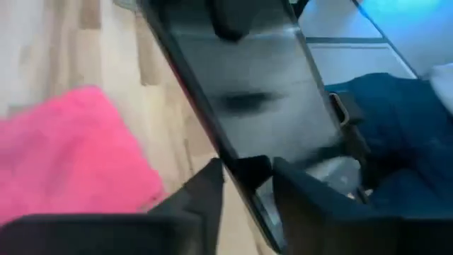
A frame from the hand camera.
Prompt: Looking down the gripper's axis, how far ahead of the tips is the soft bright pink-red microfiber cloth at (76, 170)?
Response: About 9.2 centimetres.

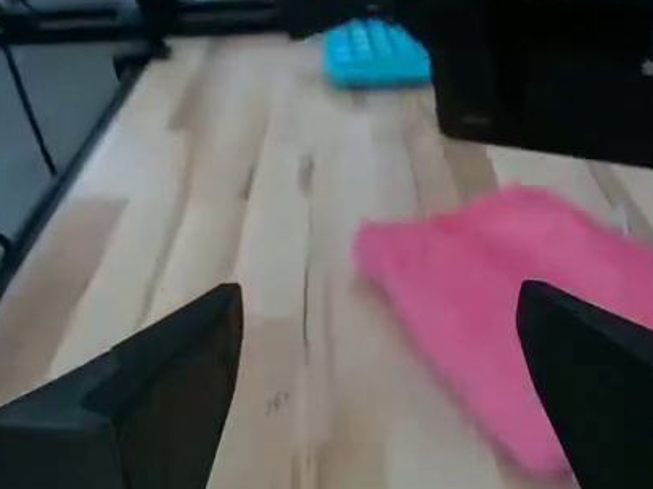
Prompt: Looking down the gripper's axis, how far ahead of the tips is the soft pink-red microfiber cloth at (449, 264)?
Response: About 18.2 centimetres.

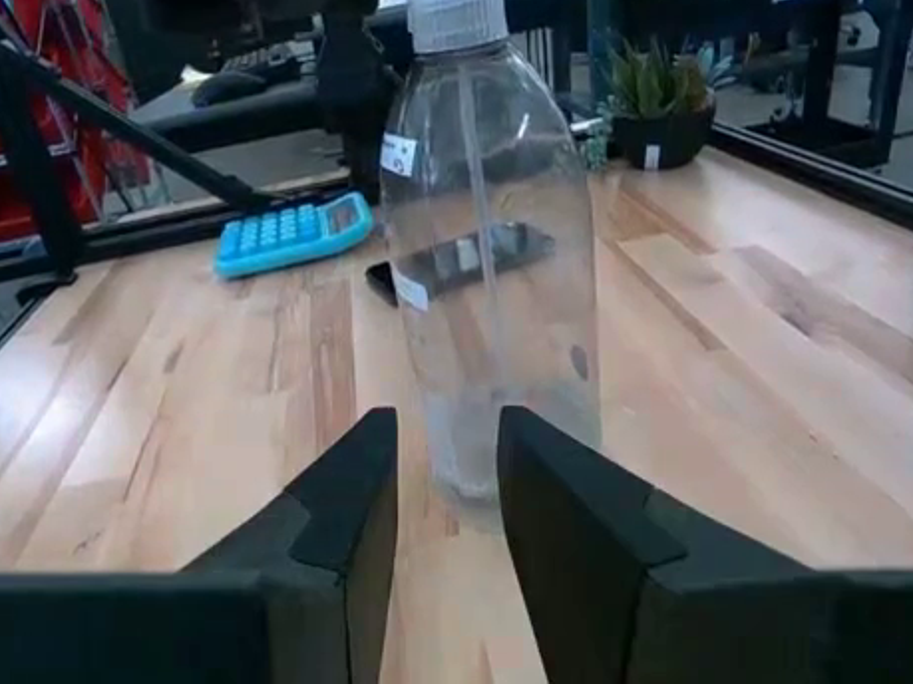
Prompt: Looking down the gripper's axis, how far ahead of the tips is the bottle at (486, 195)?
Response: About 12.4 centimetres.

